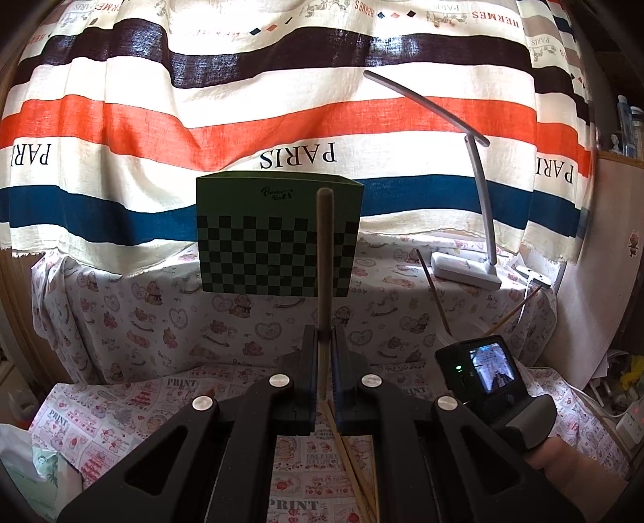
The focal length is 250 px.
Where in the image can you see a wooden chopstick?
[324, 241]

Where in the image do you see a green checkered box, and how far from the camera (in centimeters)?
(278, 233), 25.0 centimeters

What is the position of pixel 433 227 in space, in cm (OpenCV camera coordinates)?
(20.6, -7.6, 41.7)

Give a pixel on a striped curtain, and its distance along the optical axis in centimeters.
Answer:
(242,121), 25.7 centimeters

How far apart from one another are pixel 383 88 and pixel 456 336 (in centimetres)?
44.0

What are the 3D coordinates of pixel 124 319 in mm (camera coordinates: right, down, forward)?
(-309, 80, 295)

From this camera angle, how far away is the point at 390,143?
0.358m

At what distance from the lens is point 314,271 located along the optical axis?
27.4 centimetres

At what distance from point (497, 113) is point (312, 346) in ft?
1.395

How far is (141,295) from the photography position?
11.09 inches

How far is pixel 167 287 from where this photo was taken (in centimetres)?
28.5

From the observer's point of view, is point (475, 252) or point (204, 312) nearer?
point (204, 312)

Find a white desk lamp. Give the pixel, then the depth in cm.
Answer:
(482, 192), 32.0 cm

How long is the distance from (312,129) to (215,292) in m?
0.284

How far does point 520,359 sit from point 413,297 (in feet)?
1.455

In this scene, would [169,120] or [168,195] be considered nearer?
[169,120]

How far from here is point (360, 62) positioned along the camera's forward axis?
0.954 feet

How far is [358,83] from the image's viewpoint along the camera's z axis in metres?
0.323

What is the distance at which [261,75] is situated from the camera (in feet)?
0.733

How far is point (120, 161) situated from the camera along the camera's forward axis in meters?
0.206

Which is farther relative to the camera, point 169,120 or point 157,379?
point 157,379
